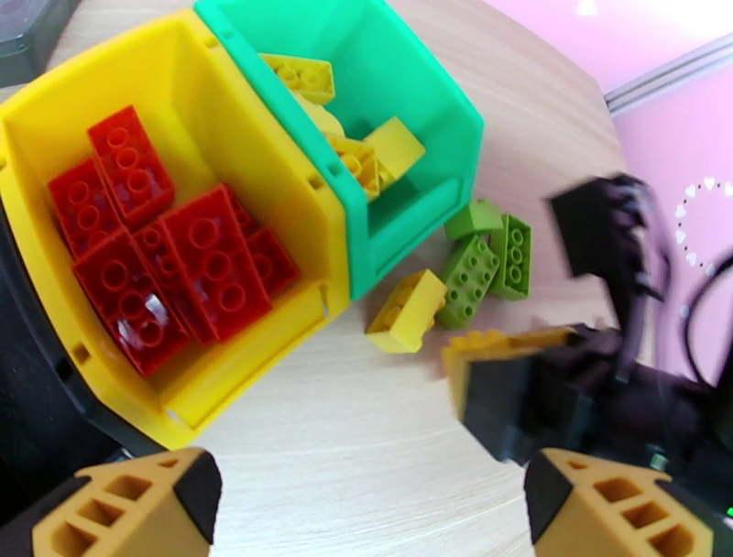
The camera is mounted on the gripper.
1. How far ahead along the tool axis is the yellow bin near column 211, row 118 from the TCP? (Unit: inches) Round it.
Around 5 inches forward.
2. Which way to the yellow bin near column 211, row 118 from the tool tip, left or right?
Hmm, left.
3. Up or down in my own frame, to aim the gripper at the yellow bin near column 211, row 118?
Move up.
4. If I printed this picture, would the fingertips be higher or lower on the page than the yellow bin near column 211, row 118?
In the picture, the fingertips appear lower than the yellow bin near column 211, row 118.
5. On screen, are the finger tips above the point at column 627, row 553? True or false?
True.
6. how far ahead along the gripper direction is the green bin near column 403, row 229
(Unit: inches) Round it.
6 inches.
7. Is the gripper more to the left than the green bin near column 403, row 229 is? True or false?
True.
